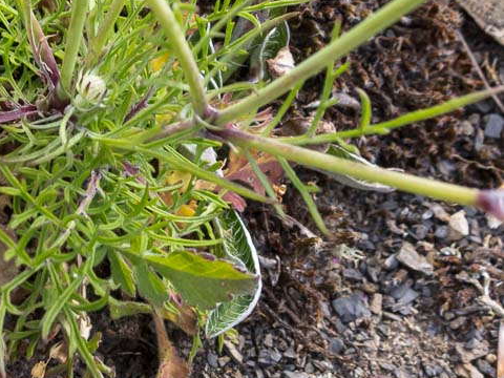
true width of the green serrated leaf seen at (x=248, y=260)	13 mm
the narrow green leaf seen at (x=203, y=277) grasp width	13 mm
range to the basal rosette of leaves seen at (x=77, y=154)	274 mm
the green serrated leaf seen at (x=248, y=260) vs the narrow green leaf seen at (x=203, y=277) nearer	the narrow green leaf
